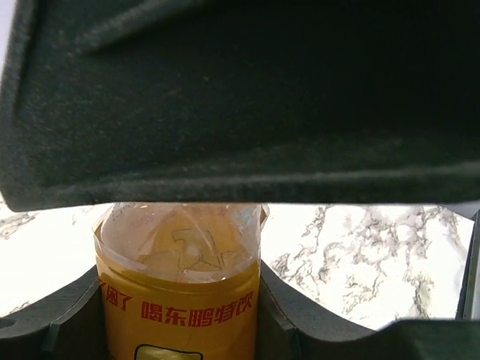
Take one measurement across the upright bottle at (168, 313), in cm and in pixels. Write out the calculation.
Real size ≈ 4.6 cm
Edge pixels: (104, 313), (256, 314)
Size in the image = √((256 - 104)² + (314 - 313)²) = 152 px
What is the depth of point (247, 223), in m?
0.103
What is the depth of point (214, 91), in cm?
4.5
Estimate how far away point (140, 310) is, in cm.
9.5
